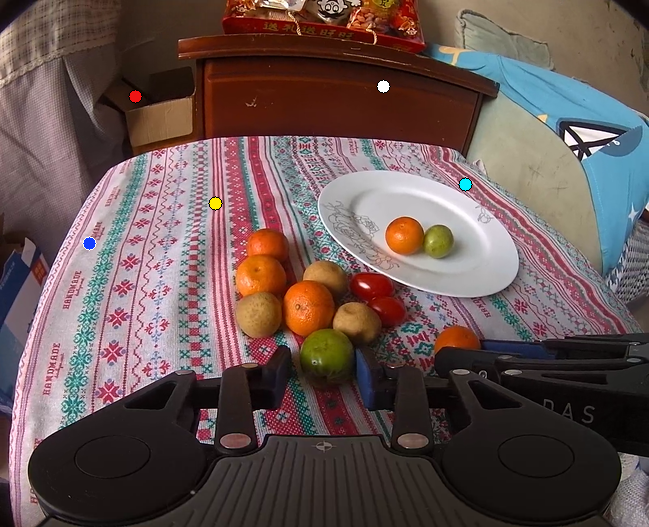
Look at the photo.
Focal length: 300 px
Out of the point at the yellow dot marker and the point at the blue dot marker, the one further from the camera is the point at the yellow dot marker.
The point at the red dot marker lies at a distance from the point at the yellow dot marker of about 52.4 centimetres.
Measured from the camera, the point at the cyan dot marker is 39.1 centimetres away.
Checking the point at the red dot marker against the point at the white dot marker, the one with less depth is the point at the white dot marker.
